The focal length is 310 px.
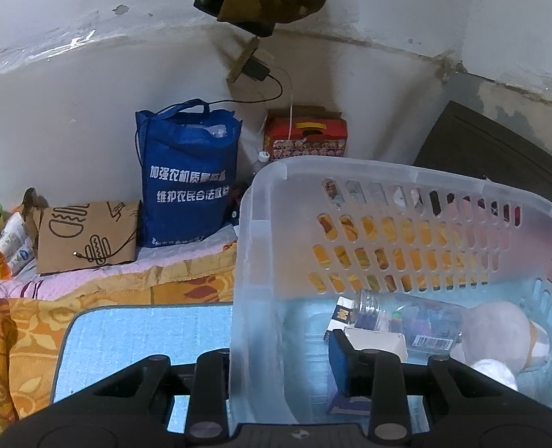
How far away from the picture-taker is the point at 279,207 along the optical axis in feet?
0.616

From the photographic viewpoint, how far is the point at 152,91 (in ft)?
2.283

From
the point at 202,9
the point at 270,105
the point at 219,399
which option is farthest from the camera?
the point at 270,105

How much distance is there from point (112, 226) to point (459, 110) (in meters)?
1.231

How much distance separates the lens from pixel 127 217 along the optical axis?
0.770 m

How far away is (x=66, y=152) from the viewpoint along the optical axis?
2.199 ft

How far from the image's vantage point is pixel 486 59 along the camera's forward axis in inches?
33.59

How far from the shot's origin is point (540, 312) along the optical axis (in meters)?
0.196

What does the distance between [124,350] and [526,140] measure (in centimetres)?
116.0

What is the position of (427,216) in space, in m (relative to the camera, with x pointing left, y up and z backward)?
(-0.107, 0.008, -0.205)

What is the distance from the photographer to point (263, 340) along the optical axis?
103 millimetres

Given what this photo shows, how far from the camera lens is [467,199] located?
0.666 feet

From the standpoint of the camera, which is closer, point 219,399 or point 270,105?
point 219,399

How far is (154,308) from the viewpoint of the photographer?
24.1cm

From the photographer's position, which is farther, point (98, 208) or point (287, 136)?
point (287, 136)

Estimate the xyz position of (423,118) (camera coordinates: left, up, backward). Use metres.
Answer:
(-0.560, 0.430, -1.074)

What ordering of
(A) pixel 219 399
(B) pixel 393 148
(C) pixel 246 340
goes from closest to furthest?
(A) pixel 219 399 < (C) pixel 246 340 < (B) pixel 393 148

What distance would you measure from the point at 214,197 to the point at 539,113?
1060mm

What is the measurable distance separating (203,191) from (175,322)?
1.770 ft

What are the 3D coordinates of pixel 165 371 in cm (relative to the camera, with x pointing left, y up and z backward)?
(3.3, -4.2, -8.0)

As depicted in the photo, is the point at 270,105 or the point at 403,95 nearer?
the point at 270,105

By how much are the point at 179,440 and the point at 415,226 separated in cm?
20.3

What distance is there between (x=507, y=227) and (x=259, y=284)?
0.228m
